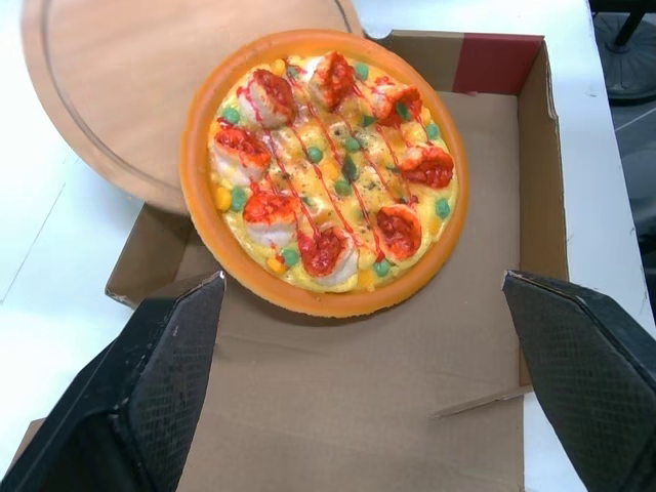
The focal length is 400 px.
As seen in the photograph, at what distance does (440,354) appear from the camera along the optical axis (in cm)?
22.0

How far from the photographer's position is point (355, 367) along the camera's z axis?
0.727ft

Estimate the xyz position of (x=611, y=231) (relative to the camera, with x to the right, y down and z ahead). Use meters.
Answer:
(0.173, -0.011, 0.245)

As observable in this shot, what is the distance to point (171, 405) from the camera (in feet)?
0.224

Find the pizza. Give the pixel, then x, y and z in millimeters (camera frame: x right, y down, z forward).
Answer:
[323, 170], at (-3, -44, 229)

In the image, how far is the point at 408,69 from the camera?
24.7 centimetres

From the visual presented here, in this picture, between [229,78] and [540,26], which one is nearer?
[229,78]

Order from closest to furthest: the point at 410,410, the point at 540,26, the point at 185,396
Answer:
1. the point at 185,396
2. the point at 410,410
3. the point at 540,26

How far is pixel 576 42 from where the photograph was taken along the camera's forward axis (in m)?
0.318

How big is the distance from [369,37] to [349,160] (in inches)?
4.49

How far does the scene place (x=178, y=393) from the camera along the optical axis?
7.2 cm

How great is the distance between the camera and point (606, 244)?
24.1 centimetres

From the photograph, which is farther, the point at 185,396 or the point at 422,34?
the point at 422,34

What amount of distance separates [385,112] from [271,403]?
174mm

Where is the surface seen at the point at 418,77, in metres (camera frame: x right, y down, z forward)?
(0.056, -0.106, 0.249)

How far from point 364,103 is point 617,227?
0.172 m

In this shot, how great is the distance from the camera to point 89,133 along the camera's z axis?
0.224m

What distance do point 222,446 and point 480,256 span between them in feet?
0.588
